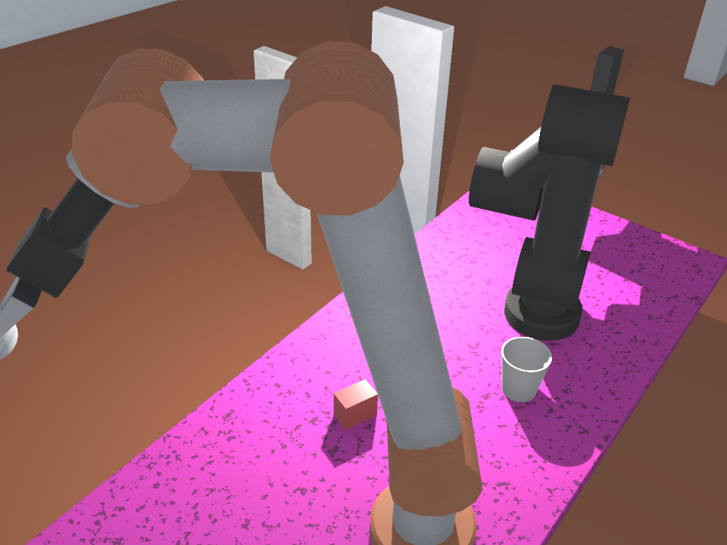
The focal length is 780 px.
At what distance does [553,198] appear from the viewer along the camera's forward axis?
1.221m

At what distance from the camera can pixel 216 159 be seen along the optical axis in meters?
0.697

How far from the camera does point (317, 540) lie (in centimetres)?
105.0

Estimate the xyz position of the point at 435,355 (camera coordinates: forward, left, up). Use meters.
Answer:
(0.821, -0.076, -0.087)

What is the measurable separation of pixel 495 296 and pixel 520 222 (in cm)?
25.7

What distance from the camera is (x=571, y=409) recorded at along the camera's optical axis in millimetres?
1244

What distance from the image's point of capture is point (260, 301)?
7.891ft

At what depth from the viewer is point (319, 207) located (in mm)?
659

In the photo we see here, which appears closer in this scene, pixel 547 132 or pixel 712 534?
pixel 547 132

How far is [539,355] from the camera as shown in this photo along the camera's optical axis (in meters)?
1.253

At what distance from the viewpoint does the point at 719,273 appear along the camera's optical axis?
153.1 centimetres

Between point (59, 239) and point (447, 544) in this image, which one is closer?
point (59, 239)

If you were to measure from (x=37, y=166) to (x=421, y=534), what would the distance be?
2510 millimetres

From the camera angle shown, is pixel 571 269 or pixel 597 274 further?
pixel 597 274

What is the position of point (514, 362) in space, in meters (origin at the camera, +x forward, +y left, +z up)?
(1.277, -0.246, -0.148)

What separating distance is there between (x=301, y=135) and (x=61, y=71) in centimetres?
343.3

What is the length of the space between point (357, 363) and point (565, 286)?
0.369m
